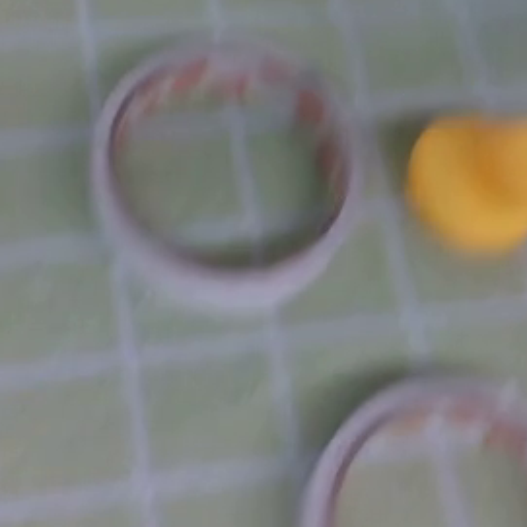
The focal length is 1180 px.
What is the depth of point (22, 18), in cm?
45.4
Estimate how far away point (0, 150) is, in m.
0.427
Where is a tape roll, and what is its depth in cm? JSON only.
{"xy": [222, 70], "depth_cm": 44.7}
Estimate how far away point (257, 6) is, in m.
0.475
